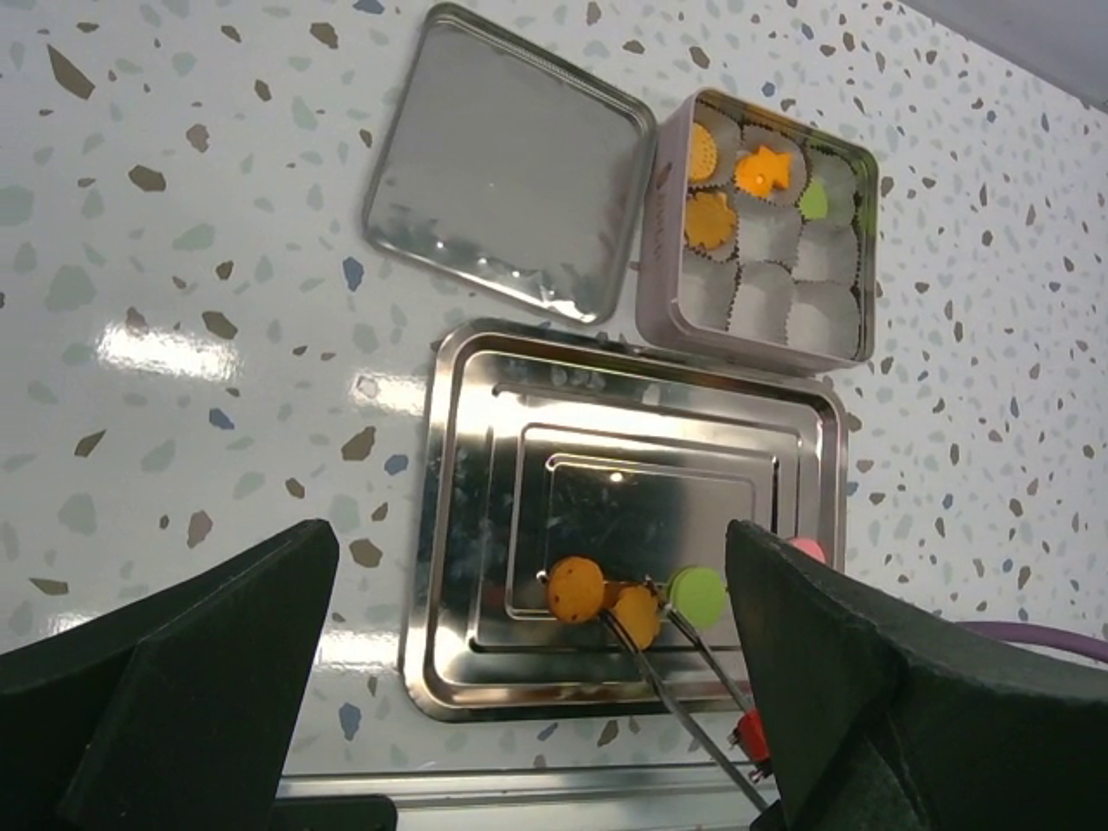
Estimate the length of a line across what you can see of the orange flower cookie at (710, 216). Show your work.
True size ≈ 4.0 cm
Edges: (710, 193), (710, 248)
Apparent size = 248 - 193 = 55 px
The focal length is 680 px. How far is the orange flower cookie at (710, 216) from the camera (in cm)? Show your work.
Distance = focal length × true size / apparent size = 680 × 4.0 / 55 = 49.5 cm
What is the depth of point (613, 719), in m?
0.466
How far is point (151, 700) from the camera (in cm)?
8.0
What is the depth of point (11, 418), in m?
0.349
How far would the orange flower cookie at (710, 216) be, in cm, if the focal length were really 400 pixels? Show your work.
Distance = focal length × true size / apparent size = 400 × 4.0 / 55 = 29.1 cm
